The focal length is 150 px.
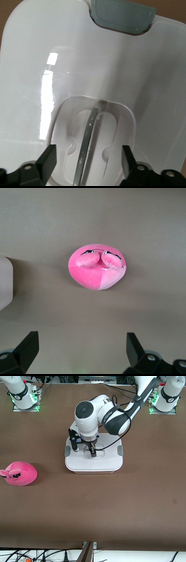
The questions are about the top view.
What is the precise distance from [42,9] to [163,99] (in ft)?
0.61

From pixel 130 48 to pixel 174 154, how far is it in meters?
0.16

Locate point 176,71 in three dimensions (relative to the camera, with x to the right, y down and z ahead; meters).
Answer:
(0.106, -0.027, 0.187)

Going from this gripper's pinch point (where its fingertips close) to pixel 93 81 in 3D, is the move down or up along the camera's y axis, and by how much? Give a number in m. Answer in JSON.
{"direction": "up", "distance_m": 0.079}

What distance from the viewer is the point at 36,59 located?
0.19m

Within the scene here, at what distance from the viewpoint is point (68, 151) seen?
0.20 metres

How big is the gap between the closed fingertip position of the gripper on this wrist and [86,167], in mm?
54

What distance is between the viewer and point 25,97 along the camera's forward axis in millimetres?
195

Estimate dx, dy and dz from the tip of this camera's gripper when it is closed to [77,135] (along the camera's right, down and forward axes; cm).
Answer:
(-1.5, -0.9, 3.1)

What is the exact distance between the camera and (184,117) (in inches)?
7.77

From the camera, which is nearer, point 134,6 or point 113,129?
point 134,6

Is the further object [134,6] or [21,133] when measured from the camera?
[21,133]

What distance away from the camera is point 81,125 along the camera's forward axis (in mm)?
193

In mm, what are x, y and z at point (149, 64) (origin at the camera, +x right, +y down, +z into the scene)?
(71, -36, 186)

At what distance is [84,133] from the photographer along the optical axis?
187 millimetres

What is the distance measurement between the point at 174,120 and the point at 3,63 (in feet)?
0.75

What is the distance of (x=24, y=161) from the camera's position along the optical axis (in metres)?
0.20

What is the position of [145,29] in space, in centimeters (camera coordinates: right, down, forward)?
(6.3, -7.6, 17.9)

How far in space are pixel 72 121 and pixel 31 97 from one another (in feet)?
0.20

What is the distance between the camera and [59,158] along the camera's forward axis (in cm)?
19.9

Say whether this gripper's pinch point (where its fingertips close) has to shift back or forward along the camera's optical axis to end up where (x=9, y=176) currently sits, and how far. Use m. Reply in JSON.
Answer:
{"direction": "back", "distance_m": 0.055}

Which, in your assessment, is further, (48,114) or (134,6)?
(48,114)

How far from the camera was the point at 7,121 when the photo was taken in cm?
19.2

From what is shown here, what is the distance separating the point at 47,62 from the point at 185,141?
8.46 inches

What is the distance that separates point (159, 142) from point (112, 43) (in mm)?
145
